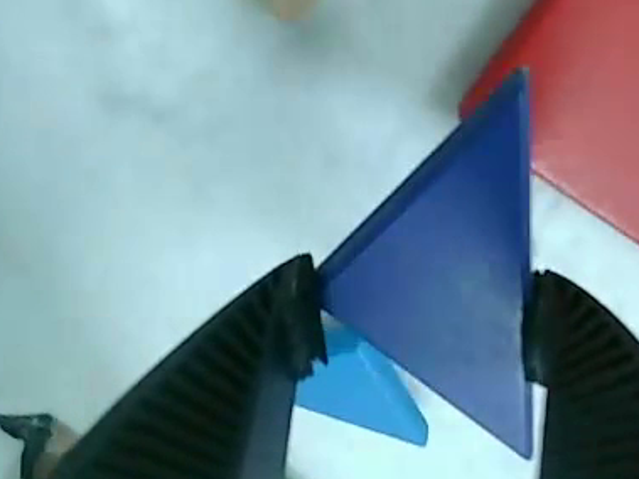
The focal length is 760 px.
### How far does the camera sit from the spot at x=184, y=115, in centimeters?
Roughly 15.1 cm.

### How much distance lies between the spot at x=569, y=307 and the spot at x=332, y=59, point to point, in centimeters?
I'd say 6.3 cm.

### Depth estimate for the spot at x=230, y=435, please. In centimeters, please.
Roughly 9.3 cm.

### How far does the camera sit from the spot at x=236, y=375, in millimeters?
It's roughly 102 mm from the lens.

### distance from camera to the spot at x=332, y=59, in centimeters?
It's 14.0 cm away.

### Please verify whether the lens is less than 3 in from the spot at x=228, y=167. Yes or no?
no

